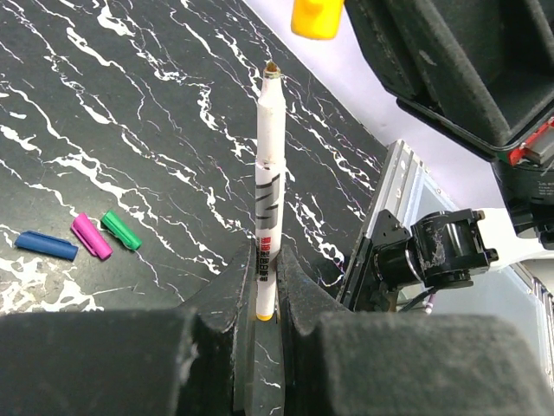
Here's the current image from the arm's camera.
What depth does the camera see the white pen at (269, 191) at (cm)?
11.7 cm

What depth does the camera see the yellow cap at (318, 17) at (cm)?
7.1 cm

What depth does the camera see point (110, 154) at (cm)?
32.7 cm

